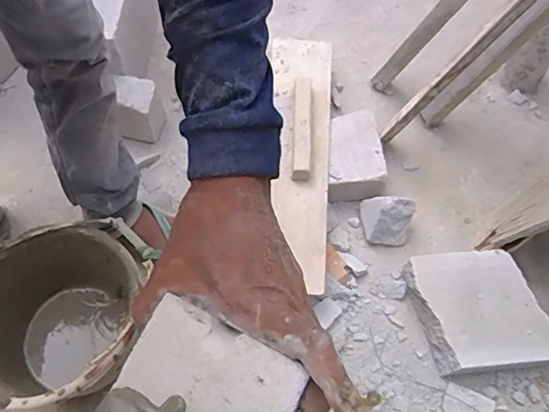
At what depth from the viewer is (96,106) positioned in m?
0.70

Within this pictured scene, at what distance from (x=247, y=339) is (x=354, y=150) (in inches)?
28.96

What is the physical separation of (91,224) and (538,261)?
0.78m

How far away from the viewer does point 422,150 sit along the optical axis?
1.08 meters

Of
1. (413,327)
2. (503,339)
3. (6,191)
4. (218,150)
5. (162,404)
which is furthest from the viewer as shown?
(6,191)

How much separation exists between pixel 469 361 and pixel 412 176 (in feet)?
1.30

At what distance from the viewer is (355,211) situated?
3.222 feet

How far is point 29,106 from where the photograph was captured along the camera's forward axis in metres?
1.12

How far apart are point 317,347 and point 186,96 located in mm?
177

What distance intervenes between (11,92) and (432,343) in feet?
3.31

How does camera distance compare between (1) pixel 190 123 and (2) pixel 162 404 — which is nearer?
(2) pixel 162 404

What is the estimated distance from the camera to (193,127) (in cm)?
31.7

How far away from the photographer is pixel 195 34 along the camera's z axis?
1.025 feet

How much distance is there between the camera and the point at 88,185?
813 millimetres

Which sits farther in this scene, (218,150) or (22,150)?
(22,150)

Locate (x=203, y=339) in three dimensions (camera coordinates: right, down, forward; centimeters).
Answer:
(-4.2, 7.8, 29.2)

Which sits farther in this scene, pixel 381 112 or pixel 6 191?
pixel 381 112

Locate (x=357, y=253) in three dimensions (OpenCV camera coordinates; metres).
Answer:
(0.155, 0.090, 0.959)

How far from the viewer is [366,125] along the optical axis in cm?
101.2

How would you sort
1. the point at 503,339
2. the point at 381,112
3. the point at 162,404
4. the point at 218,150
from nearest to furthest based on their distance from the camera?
the point at 162,404 → the point at 218,150 → the point at 503,339 → the point at 381,112

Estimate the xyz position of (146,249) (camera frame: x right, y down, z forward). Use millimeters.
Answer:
(-192, 64, 750)

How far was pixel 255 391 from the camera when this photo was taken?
0.28 metres

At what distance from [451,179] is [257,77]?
81.5cm
